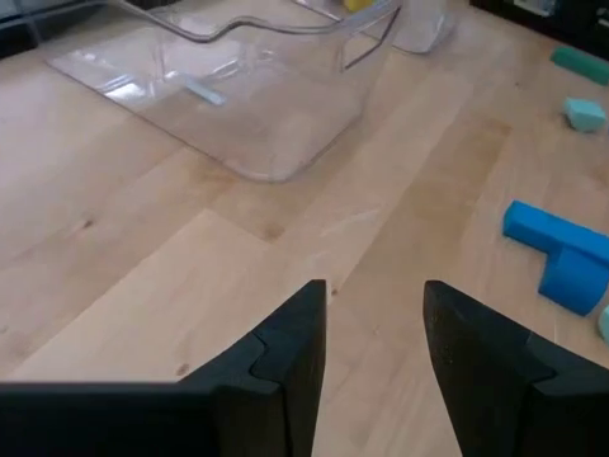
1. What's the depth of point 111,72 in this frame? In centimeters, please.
32.5
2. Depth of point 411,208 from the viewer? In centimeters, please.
27.5
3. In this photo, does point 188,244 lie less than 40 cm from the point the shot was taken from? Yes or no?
Yes
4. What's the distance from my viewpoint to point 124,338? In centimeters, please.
19.2
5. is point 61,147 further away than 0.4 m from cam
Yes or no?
No
